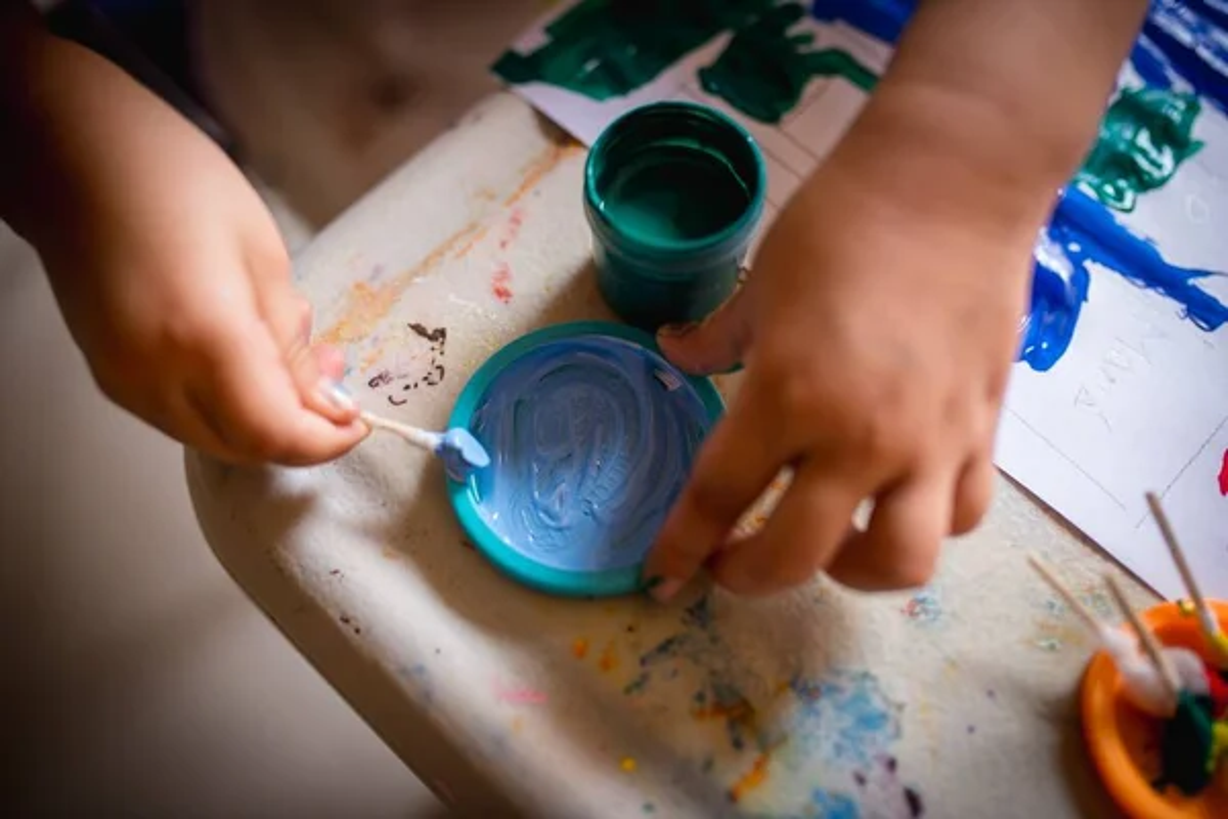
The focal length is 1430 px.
Is the point at (1010, 686) more than 10 cm from where the picture was taken? Answer yes or no. -> Yes.
What depth does the camera see the green paint jar seen at (672, 211) at? Answer in cm. Reply in plain English. -> The green paint jar seen at (672, 211) sits about 34 cm away.
does the point at (1202, 244) sit closer to the lens than the white cotton swab stick seen at (1188, 580) does
Answer yes or no. -> No.
How much distance separates the camera from the cotton swab seen at (1132, 660)? Answer in cm. Reply in plain English. -> 30 cm from the camera.
